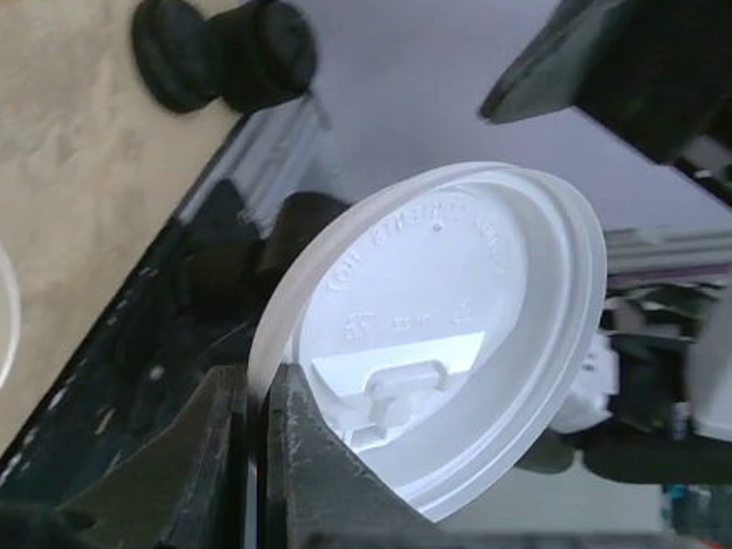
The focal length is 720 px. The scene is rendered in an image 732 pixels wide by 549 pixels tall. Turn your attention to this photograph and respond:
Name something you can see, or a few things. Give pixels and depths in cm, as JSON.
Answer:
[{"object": "white plastic lid", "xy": [447, 317], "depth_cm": 16.8}]

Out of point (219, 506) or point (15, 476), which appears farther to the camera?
point (15, 476)

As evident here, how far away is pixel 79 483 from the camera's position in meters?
0.421

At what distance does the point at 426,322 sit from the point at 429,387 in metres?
0.017

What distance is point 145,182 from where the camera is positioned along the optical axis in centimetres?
50.5

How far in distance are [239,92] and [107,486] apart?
53.2 cm

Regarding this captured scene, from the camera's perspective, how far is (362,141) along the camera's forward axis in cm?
77.2

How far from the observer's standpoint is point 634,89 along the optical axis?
0.795 feet

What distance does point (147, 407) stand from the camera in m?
0.481

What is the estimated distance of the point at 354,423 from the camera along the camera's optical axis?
0.160m

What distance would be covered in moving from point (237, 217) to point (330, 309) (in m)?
0.468

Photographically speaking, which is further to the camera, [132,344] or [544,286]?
[132,344]

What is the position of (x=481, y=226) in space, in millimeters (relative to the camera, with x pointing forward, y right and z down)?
(162, 25, -11)

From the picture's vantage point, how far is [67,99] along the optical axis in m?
0.440

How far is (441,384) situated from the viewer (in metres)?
0.173

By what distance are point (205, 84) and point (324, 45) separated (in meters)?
0.206

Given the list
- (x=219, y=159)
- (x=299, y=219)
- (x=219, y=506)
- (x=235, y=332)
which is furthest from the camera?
(x=219, y=159)

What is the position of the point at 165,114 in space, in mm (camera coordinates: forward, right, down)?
(533, -154, -122)
